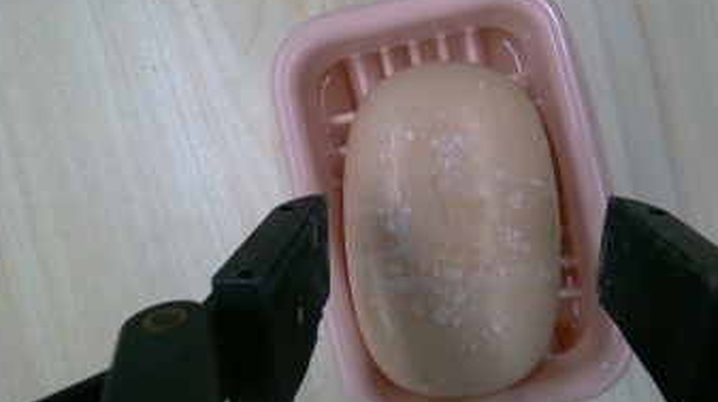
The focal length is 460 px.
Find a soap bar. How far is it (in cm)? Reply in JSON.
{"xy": [452, 222], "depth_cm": 11.8}
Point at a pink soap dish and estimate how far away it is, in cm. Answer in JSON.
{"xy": [486, 22], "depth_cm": 13.2}
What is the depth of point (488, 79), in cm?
12.3
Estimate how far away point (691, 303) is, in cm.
6.8
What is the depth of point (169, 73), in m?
0.16
